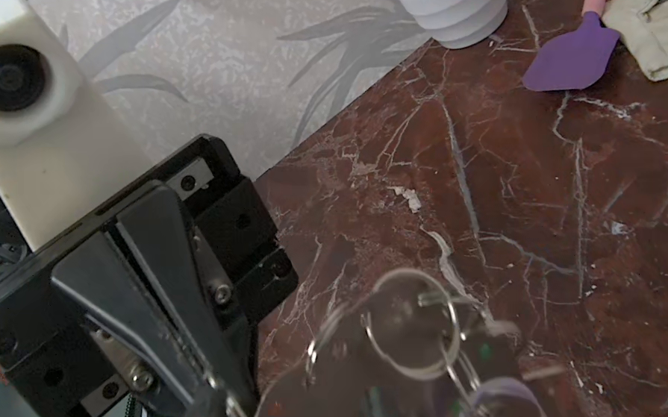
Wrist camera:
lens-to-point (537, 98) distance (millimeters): 509
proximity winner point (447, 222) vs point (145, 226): point (145, 226)
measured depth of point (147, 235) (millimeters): 156
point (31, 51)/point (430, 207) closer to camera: point (31, 51)
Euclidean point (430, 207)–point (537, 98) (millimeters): 147
